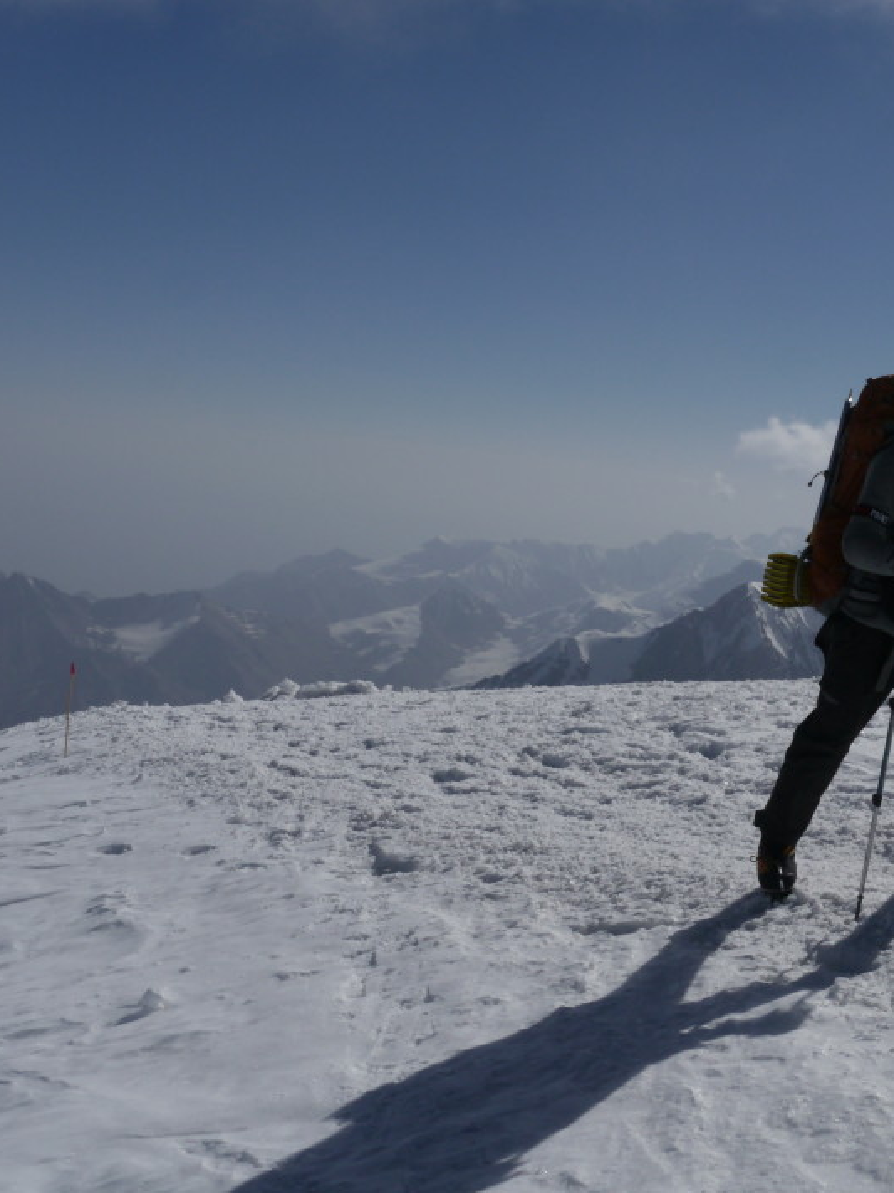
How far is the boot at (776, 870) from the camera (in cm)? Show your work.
Endpoints: (776, 844), (776, 901)
Real size ≈ 17.9 cm
Size in pixels = 901 − 844 = 57 px
Focal length ≈ 2380 px
Depth = focal length × real size / size in pixels = 2380 × 17.9 / 57 = 747.4 cm
